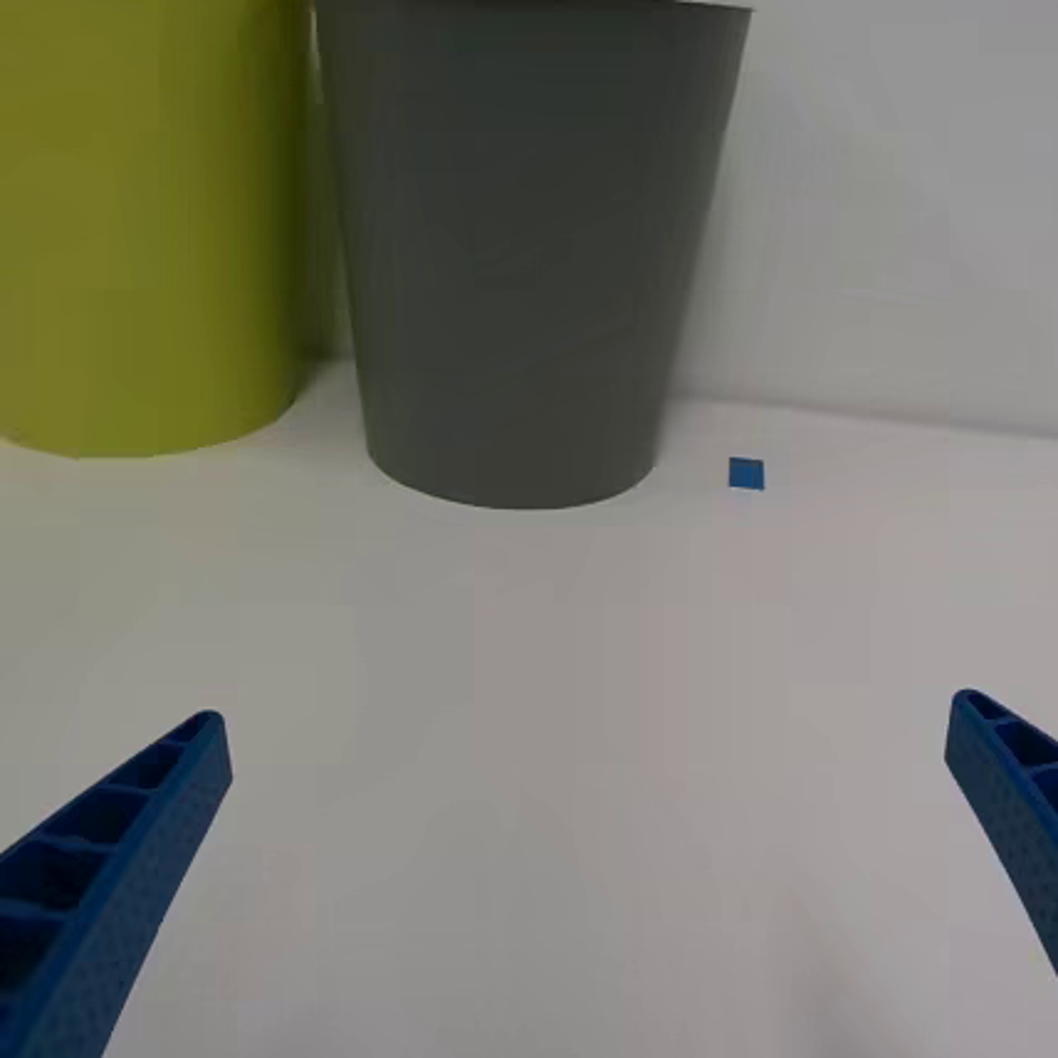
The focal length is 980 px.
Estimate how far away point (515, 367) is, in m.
0.43
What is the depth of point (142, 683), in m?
0.33
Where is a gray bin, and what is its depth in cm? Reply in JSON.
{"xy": [520, 226], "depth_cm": 39.8}
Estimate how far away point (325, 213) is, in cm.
57.4
